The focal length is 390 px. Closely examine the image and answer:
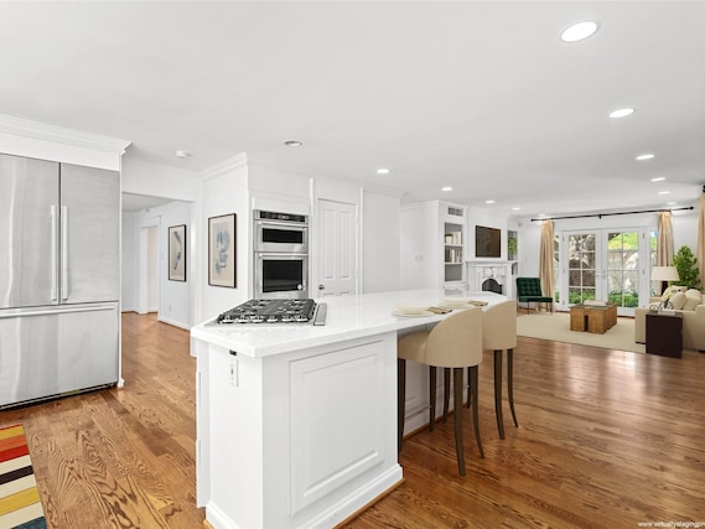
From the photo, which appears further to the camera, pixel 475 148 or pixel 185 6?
pixel 475 148

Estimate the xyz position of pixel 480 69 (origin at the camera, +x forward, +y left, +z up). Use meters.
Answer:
(2.31, -0.76, 1.16)

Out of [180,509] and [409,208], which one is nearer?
[180,509]

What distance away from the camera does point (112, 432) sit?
2.72 meters

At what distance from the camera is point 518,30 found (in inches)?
75.1

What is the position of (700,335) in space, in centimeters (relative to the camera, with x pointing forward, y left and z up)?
(514, -458, -93)

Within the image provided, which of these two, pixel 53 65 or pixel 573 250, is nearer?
pixel 53 65

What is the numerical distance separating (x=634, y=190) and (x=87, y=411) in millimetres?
7805

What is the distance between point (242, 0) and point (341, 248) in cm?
363

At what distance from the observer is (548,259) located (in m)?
9.56

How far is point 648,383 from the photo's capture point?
386cm

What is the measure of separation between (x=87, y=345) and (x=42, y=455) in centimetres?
127

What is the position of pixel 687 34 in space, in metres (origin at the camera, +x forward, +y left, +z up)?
(1.95, -1.67, 1.15)

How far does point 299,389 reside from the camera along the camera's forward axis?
5.40 feet

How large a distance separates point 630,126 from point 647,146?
0.82 metres

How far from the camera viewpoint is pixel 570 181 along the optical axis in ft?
18.3

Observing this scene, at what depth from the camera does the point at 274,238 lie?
439 centimetres

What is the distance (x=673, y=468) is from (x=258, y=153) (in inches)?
160

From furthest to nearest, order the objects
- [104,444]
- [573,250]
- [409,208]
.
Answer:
[573,250] → [409,208] → [104,444]

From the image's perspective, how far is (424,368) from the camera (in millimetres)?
2905

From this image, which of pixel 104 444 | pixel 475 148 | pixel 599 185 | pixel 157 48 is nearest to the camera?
pixel 157 48

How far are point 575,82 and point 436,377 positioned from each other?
2.21 meters

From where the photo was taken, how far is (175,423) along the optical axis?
2.88 metres
